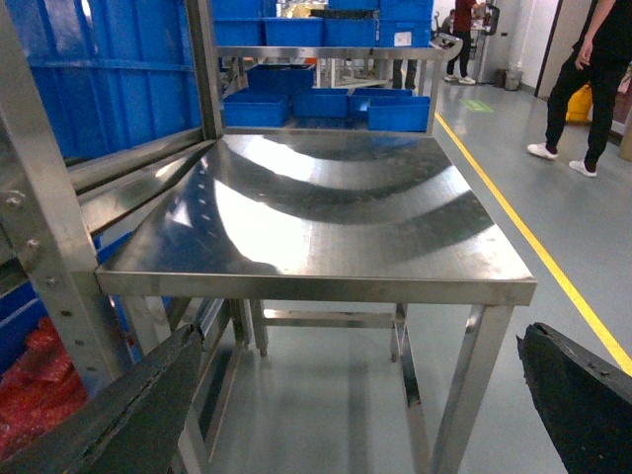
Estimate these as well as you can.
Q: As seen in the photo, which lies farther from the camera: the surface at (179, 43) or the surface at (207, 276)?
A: The surface at (179, 43).
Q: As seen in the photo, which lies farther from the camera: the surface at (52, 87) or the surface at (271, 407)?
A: The surface at (271, 407).
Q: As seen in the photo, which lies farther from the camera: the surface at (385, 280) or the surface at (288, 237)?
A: The surface at (288, 237).
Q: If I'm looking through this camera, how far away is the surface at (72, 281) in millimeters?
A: About 452 millimeters.
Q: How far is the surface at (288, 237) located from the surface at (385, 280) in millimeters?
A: About 163 millimeters.
